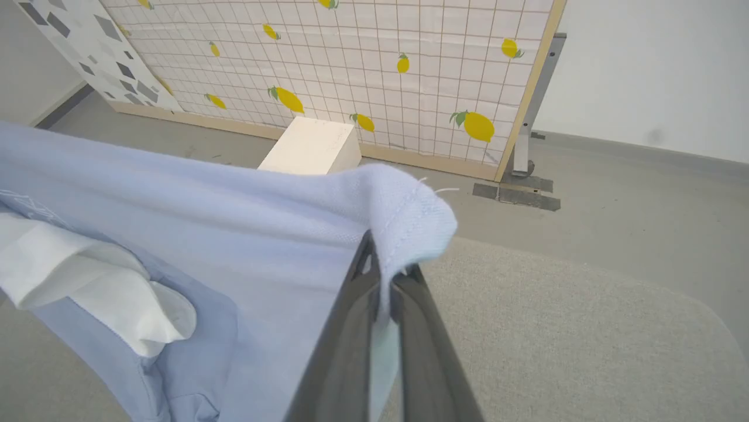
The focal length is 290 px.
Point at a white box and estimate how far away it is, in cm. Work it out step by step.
Location: (313, 147)
Endpoints: (276, 142), (361, 154)
Span in the image = sqrt((361 - 276)^2 + (154 - 142)^2) = 86 px
Actual span ≈ 27.9 cm
Depth = focal length * actual span / span in the image = 290 * 27.9 / 86 = 94.1 cm
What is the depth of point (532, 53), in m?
0.590
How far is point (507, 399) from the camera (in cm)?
29.6
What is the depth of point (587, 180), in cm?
86.4
